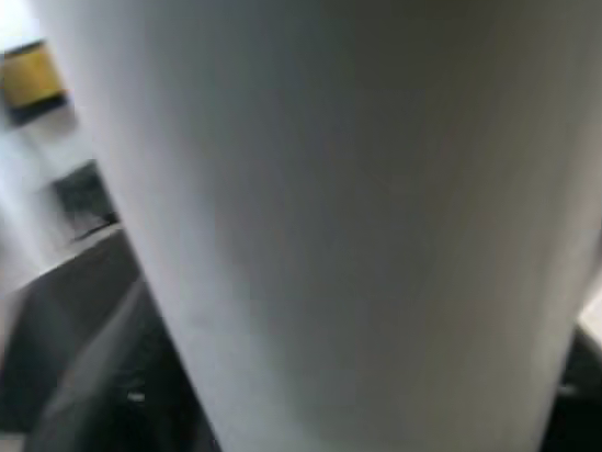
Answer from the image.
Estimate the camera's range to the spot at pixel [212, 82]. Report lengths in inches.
1.6
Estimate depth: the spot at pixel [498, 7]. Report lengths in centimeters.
3.6
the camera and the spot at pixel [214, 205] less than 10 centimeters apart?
Yep.
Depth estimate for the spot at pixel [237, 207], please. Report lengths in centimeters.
4.6
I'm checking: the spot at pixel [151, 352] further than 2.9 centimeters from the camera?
Yep.
